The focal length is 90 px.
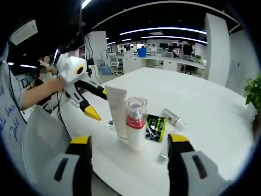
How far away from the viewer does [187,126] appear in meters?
0.27

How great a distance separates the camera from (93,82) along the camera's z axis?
25.3 cm

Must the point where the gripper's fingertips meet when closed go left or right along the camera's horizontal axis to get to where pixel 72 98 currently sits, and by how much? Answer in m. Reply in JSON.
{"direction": "left", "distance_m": 0.165}

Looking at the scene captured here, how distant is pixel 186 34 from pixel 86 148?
6512 millimetres

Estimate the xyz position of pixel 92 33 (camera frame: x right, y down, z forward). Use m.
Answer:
(-2.048, -3.502, 3.370)

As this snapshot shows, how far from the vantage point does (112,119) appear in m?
0.21

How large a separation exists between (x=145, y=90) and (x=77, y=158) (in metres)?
0.54

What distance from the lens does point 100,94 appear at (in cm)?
25.1

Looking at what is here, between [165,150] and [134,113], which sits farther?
[165,150]

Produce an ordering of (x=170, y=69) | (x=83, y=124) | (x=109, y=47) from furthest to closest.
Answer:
(x=109, y=47)
(x=170, y=69)
(x=83, y=124)

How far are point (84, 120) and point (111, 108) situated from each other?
0.791 ft

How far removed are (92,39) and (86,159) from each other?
513.5 centimetres

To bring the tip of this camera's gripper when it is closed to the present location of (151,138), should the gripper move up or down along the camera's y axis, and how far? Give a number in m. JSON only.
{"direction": "down", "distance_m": 0.081}

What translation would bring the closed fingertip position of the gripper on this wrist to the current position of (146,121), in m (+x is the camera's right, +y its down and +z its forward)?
(0.023, -0.004, 0.046)

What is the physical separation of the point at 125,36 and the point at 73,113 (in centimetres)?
623.9

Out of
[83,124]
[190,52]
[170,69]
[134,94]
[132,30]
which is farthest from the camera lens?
[132,30]

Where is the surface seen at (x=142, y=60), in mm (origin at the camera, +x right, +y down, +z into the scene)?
(424, -1218, 2673)

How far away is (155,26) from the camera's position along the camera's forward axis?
136.82 inches

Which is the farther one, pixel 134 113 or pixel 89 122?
pixel 89 122

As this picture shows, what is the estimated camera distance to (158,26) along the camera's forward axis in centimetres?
339.1

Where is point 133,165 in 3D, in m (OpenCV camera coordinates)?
(0.010, 0.186, 0.181)

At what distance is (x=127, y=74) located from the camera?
3.002ft

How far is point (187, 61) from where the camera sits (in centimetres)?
210.9

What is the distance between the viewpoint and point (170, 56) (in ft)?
9.31

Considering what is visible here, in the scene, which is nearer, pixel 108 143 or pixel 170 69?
pixel 108 143

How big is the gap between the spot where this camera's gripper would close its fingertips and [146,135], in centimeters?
16.4

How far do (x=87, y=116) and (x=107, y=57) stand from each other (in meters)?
3.82
